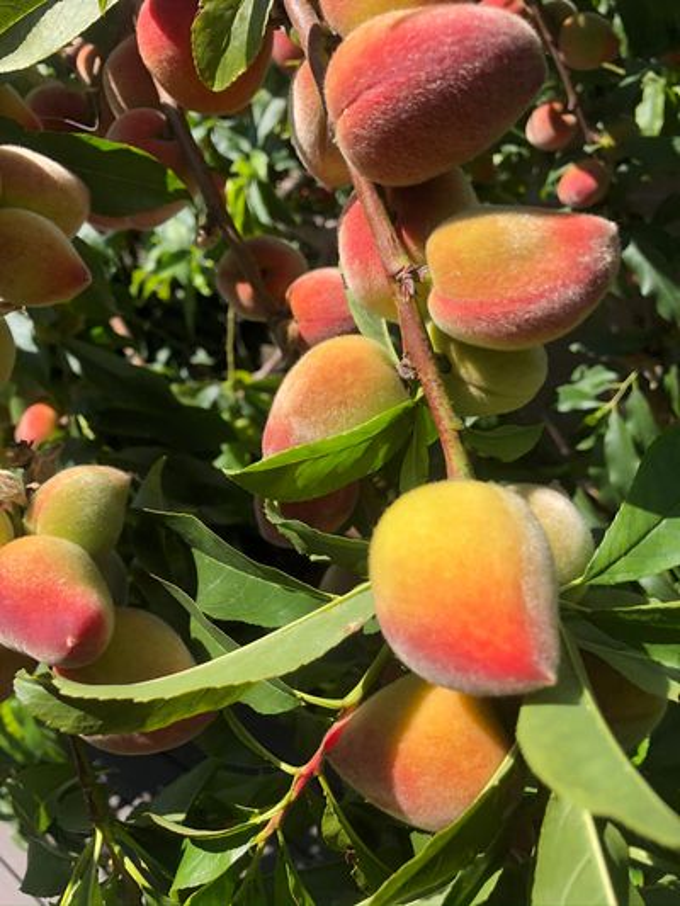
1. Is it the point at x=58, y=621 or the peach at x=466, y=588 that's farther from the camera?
point at x=58, y=621
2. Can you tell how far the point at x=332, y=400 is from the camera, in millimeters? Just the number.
511
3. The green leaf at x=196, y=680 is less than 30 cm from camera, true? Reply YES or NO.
NO
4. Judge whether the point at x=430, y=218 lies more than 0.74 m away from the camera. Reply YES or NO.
NO
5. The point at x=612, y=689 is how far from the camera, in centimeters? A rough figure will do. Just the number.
46
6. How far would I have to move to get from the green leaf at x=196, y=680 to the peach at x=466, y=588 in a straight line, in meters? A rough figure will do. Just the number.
0.08
